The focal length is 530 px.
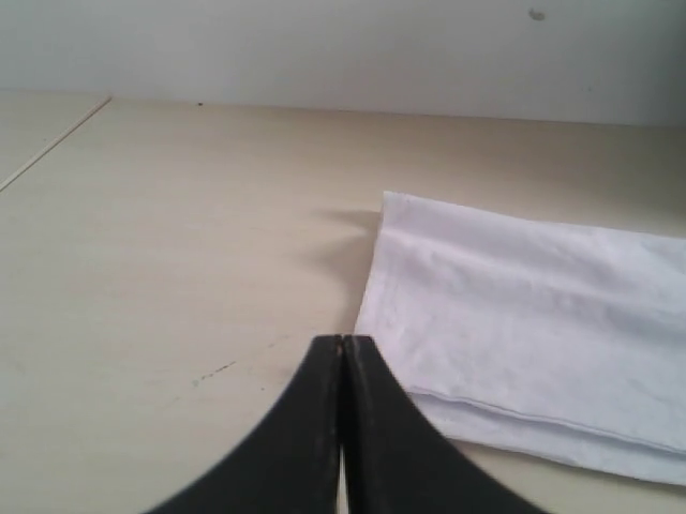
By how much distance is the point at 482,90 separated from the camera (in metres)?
0.64

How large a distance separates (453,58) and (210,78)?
0.30 meters

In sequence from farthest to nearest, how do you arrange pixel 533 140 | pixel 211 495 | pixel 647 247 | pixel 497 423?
pixel 533 140 → pixel 647 247 → pixel 497 423 → pixel 211 495

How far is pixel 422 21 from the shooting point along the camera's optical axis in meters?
0.60

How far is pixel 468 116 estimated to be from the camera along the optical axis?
0.66 meters

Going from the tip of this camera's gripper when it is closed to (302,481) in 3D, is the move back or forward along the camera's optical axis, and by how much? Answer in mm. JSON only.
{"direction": "back", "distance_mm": 55}

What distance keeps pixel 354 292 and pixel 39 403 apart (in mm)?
208

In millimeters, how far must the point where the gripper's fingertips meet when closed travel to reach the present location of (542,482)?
207

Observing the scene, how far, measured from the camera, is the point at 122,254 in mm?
422

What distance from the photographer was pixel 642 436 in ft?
0.96

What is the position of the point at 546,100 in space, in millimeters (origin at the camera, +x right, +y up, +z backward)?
(248, 161, -642)

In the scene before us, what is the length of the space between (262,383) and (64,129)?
0.45 meters

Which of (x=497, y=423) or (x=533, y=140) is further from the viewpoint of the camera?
(x=533, y=140)

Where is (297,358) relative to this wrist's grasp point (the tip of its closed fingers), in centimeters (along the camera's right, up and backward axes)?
(-2.9, -4.8, -21.7)

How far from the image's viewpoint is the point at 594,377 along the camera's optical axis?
32.6 cm

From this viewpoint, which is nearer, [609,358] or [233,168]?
[609,358]

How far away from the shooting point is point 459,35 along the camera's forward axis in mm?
607

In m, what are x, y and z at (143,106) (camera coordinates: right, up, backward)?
(-0.250, 0.160, -0.670)

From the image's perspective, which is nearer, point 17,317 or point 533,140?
point 17,317

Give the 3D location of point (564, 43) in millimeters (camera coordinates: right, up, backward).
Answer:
(252, 215, -602)

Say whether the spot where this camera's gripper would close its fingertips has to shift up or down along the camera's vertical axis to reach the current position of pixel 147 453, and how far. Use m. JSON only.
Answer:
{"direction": "down", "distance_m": 0.085}

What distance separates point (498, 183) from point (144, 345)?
14.09 inches

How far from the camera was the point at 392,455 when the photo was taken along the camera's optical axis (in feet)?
0.23

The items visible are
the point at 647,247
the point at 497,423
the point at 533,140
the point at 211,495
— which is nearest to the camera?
the point at 211,495

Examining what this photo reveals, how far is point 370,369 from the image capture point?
0.10 meters

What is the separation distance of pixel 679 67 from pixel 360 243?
0.45 m

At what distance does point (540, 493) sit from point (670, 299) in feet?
0.63
